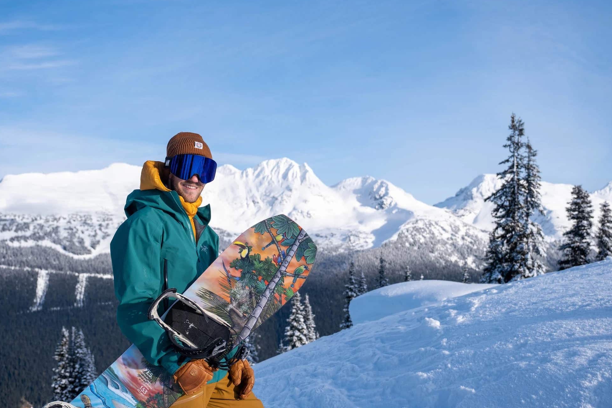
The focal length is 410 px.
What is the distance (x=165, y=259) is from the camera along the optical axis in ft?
8.56

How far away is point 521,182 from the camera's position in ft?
82.0

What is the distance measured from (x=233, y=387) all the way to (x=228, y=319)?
486 mm

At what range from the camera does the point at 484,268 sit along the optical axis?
33.4 m

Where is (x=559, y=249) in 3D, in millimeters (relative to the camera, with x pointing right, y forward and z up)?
(18587, 29965, -3335)

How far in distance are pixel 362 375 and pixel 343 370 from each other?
2.19 ft

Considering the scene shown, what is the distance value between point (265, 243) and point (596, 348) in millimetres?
4133

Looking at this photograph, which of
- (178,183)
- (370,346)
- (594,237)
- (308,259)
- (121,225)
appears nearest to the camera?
(121,225)

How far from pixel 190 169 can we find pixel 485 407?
13.2 feet

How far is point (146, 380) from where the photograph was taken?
2.65 m

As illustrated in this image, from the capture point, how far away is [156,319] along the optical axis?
2.37 meters

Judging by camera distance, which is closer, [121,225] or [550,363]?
[121,225]

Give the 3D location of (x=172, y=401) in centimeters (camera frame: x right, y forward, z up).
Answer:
(-86, 262, -126)

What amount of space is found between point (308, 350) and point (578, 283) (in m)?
6.24

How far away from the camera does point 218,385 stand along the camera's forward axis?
2.91 metres

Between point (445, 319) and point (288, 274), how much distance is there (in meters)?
5.43

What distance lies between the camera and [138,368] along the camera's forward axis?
2.66 metres

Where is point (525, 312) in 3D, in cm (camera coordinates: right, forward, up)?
(378, 704, -186)

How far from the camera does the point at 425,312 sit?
9.21 m

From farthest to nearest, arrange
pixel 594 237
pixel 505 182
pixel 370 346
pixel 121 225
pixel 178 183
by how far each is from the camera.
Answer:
pixel 594 237 → pixel 505 182 → pixel 370 346 → pixel 178 183 → pixel 121 225

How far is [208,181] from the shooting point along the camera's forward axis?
3.02m

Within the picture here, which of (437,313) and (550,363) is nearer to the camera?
(550,363)
